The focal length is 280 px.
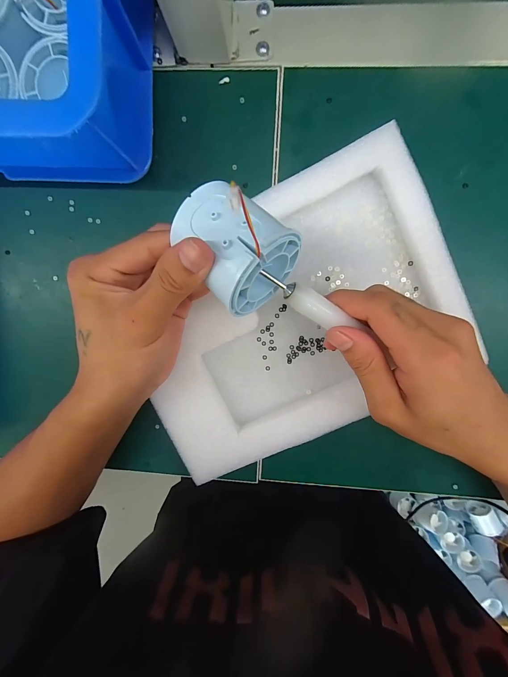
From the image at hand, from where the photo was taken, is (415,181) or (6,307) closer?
(415,181)

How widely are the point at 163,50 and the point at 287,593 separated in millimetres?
417

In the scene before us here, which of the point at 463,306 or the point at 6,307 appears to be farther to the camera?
the point at 6,307

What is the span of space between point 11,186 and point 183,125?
153 millimetres

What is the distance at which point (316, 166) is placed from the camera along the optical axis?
0.644ft

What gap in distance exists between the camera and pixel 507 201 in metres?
0.221

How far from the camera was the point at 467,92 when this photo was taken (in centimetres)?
21.1

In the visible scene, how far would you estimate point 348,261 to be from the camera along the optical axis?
22.2cm

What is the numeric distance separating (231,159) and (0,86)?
151mm

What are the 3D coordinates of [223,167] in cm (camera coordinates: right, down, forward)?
(-2.5, -14.0, 23.0)

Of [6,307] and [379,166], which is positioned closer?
[379,166]

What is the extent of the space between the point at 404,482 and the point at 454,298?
172mm

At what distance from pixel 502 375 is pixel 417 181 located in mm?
181

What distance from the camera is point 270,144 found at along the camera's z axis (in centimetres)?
22.5

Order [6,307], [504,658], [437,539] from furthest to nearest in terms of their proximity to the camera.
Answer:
[437,539] > [6,307] > [504,658]

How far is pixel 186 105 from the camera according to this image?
0.225 m

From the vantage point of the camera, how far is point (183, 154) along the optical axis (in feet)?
0.751

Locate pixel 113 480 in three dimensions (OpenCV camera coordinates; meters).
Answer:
(-0.549, 0.558, 1.098)

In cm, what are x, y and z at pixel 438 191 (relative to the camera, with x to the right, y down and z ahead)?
(15.0, -12.0, 22.8)

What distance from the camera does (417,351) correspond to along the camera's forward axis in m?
0.143

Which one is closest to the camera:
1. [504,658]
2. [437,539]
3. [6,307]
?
[504,658]

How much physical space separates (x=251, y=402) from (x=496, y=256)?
23.4 centimetres

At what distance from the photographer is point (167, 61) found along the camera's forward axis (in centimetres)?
22.2
